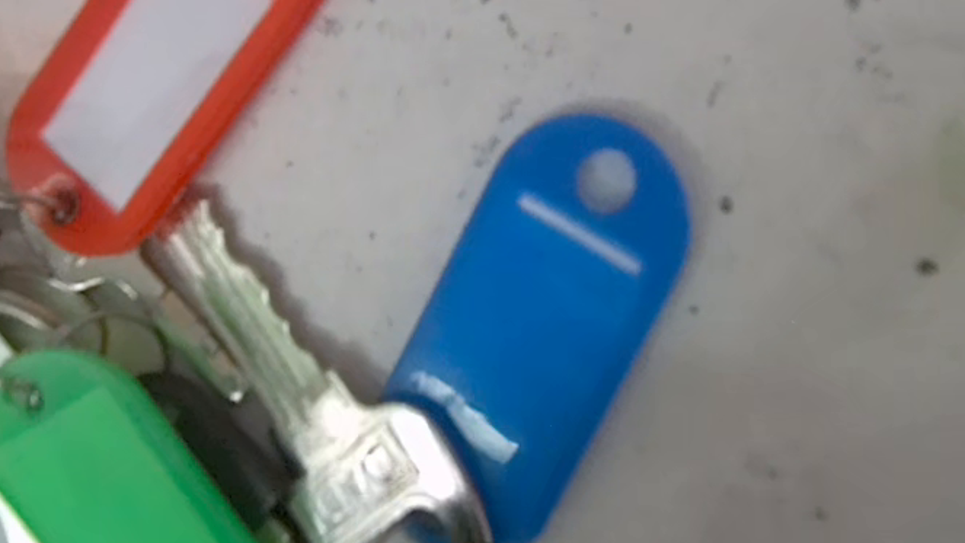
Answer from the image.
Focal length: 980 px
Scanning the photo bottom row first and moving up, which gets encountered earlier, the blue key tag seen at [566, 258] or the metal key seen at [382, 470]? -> the metal key
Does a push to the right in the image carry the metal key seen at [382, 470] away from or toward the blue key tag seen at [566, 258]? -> toward
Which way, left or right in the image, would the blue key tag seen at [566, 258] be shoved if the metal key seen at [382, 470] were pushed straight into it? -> right
